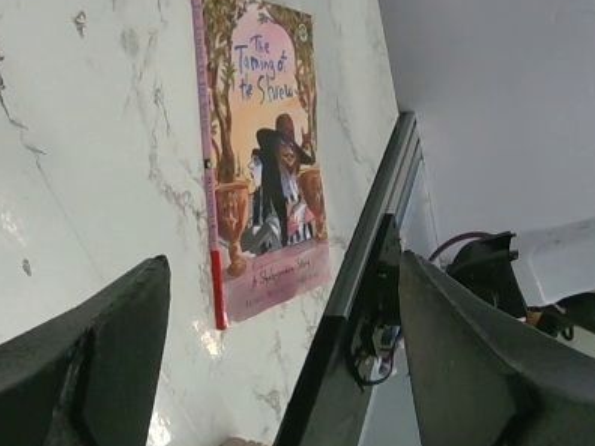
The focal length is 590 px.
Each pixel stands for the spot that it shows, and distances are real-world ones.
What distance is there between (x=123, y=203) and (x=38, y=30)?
0.083 meters

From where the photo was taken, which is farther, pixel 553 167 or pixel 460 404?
pixel 553 167

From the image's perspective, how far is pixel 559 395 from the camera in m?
0.066

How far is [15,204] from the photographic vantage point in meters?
0.212

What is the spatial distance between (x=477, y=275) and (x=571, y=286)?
0.265ft

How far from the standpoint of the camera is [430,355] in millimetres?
117

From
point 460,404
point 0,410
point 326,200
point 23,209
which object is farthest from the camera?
point 326,200

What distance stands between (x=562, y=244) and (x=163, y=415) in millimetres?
381

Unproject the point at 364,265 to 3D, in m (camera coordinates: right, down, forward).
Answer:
(0.065, 0.040, 0.579)

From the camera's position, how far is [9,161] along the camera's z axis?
0.688 ft

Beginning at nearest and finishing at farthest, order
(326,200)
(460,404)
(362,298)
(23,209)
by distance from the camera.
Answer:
(460,404) → (23,209) → (326,200) → (362,298)

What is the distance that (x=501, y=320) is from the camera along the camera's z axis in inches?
3.95

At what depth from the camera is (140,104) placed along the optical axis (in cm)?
27.7

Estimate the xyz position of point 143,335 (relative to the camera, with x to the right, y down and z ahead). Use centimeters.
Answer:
(-3.2, 2.3, 12.2)

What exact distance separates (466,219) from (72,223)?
743 millimetres

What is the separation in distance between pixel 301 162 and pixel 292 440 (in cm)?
20.6

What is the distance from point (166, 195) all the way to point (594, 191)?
0.696 metres

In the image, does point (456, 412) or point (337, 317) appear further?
point (337, 317)

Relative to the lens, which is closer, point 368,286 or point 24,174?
point 24,174

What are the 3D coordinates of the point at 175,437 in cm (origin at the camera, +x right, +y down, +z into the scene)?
(-6.3, 11.0, 30.5)

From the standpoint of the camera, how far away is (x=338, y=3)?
0.534 m

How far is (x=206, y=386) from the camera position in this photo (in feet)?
1.090

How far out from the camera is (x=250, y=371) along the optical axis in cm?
38.0
